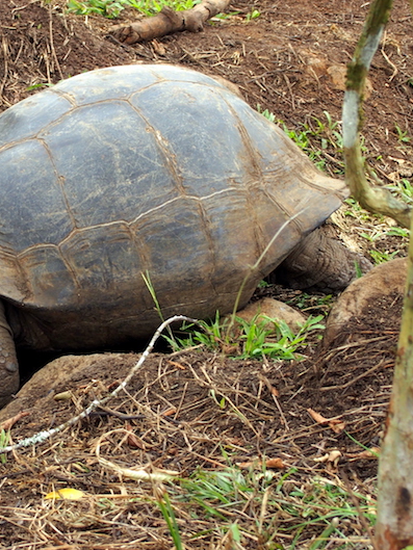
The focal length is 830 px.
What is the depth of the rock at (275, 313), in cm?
414.5
